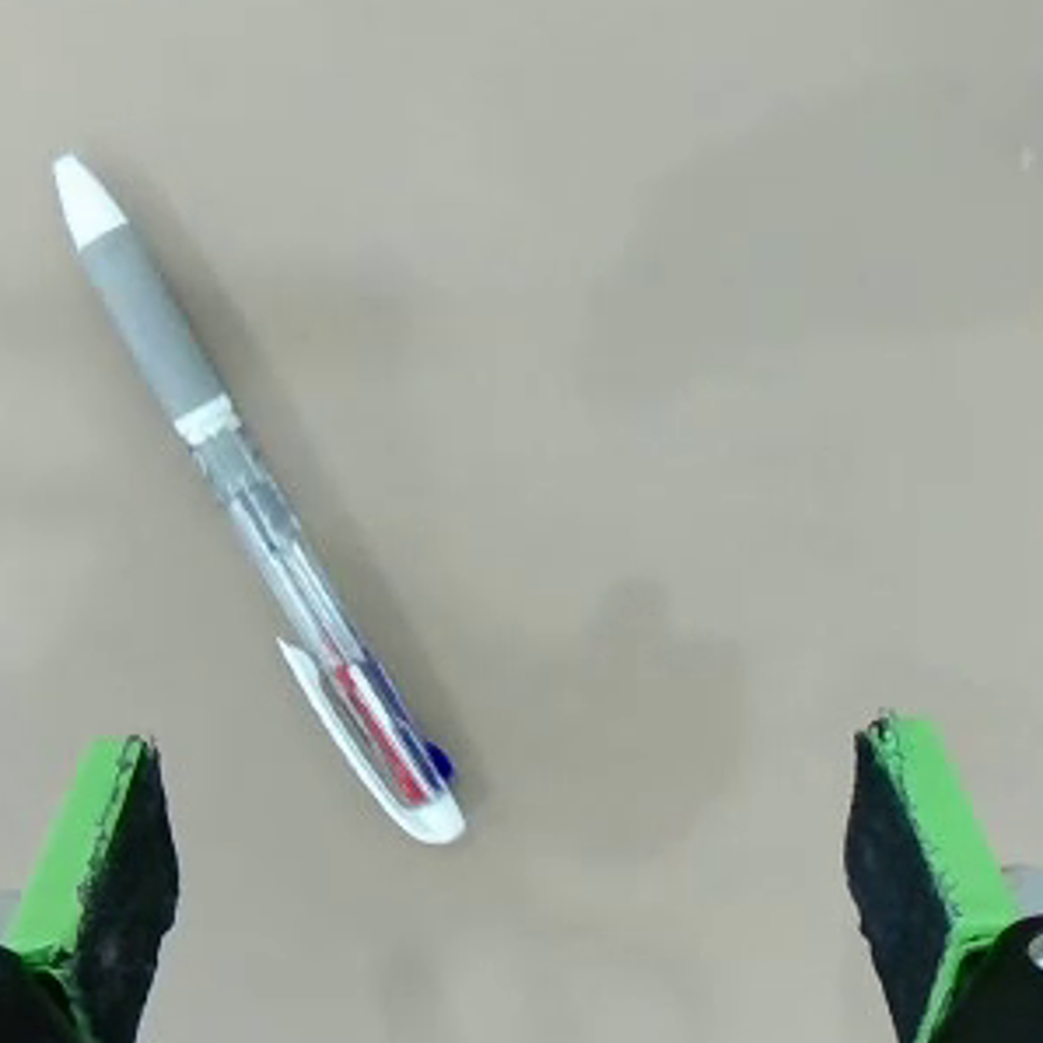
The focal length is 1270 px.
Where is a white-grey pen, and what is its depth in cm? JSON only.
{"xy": [334, 663], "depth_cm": 22.4}
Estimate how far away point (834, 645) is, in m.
0.23
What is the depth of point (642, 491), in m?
0.23
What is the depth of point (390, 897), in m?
0.24
